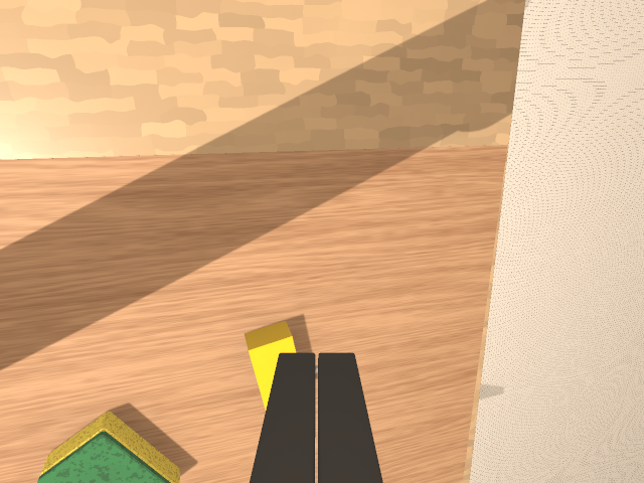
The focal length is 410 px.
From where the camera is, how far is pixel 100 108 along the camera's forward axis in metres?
0.277

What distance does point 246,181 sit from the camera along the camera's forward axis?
319 millimetres

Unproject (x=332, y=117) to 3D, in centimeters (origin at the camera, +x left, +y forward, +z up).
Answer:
(-0.8, 32.5, 9.8)

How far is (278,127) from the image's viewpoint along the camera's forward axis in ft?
1.033

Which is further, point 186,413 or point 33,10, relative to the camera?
point 186,413

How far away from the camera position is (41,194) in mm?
282

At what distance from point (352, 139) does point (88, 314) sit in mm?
246

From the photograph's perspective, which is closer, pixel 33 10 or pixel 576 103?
pixel 33 10

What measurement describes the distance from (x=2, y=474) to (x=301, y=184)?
0.334m

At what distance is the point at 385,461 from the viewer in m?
0.453

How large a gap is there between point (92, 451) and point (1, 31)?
0.969ft

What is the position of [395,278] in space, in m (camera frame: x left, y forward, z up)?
(-0.069, 0.386, -0.034)

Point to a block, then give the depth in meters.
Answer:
(267, 353), 0.337 meters

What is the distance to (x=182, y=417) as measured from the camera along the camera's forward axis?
363 millimetres

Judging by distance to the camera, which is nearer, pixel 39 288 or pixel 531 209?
pixel 39 288

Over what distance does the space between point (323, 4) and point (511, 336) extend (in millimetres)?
1750

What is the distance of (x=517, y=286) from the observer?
1.672 metres

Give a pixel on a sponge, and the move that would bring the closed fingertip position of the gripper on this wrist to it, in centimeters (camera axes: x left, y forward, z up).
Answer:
(108, 457), offset (16.5, 21.7, -13.1)

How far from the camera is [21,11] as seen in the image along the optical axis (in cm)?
25.0
